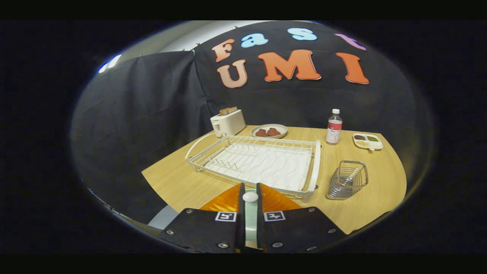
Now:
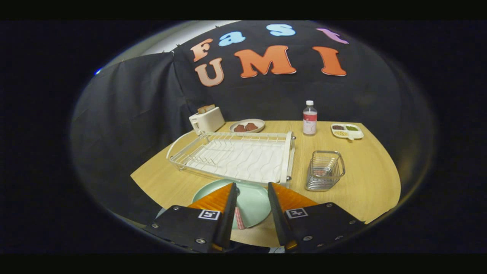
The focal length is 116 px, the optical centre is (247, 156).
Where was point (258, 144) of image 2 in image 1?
[283, 150]
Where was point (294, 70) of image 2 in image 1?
[319, 77]
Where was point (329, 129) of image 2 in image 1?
[351, 139]
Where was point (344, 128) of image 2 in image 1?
[366, 138]
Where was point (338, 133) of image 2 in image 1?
[359, 143]
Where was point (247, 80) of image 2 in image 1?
[271, 84]
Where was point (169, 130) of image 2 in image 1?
[186, 129]
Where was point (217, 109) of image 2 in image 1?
[239, 111]
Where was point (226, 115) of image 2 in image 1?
[247, 118]
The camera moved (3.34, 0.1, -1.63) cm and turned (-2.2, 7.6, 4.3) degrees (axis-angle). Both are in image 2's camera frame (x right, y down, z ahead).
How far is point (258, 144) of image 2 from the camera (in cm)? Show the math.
In image 1: (283, 150)
Lens distortion: small
With the camera's turn undone = (283, 150) rotated by (2.2, -7.6, -4.3) degrees = (266, 144)
Disparity in x = 266 − 258 = 8 px, too small to triangulate
Depth by eye ≈ 50.6 cm
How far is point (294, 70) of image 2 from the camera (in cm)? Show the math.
In image 1: (319, 77)
Lens distortion: too large to triangulate
Depth by eye ≈ 53.8 cm
